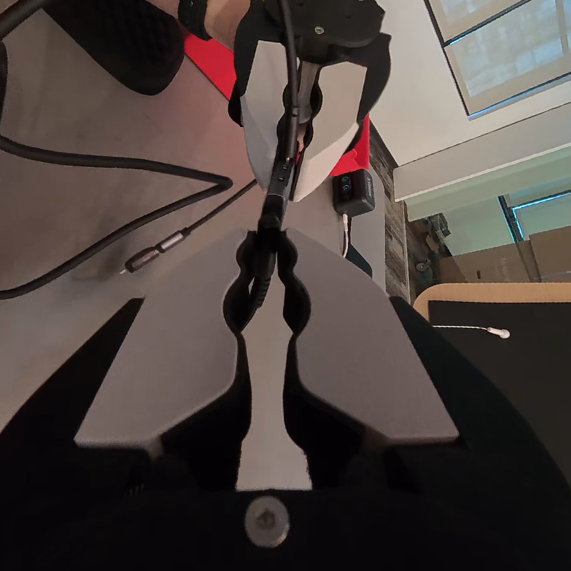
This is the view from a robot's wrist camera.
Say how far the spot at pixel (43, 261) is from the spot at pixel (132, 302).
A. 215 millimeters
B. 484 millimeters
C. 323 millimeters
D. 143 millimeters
A. 215 millimeters
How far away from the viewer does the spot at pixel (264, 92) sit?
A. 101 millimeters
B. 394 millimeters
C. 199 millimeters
C. 199 millimeters
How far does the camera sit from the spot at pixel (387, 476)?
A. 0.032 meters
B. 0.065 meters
B. 0.065 meters
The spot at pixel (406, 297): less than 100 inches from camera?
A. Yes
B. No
B. No
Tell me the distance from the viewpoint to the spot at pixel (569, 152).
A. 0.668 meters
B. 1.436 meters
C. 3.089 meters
C. 3.089 meters
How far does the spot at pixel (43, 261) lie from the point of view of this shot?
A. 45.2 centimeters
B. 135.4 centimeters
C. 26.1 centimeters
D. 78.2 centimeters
C. 26.1 centimeters
